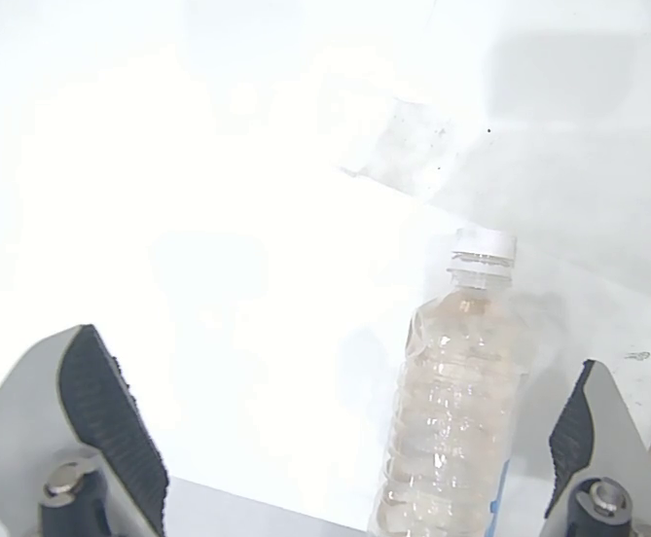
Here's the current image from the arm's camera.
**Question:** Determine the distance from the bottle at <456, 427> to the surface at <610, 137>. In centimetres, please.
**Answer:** 17.1 centimetres.

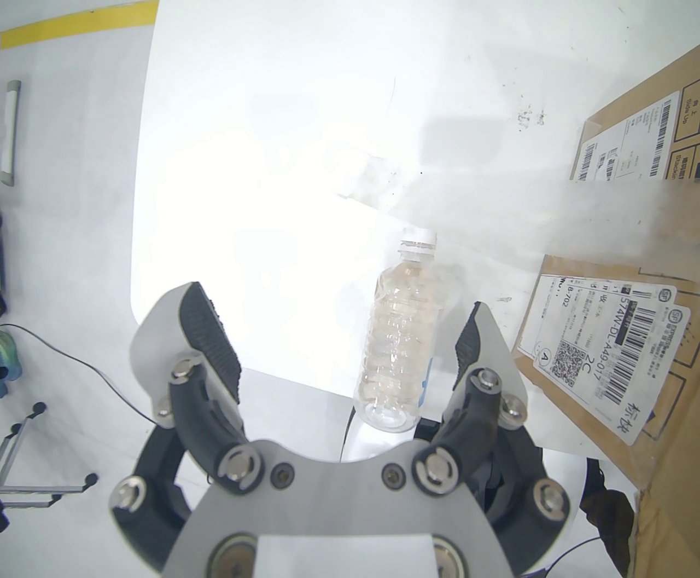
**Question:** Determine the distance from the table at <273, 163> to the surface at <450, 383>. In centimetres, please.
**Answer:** 29.9 centimetres.

